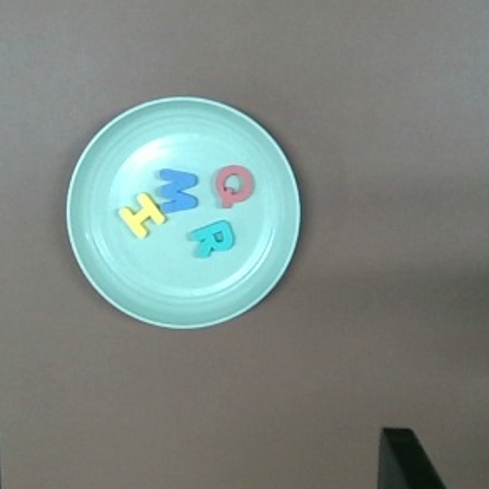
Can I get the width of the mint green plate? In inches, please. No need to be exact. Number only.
8
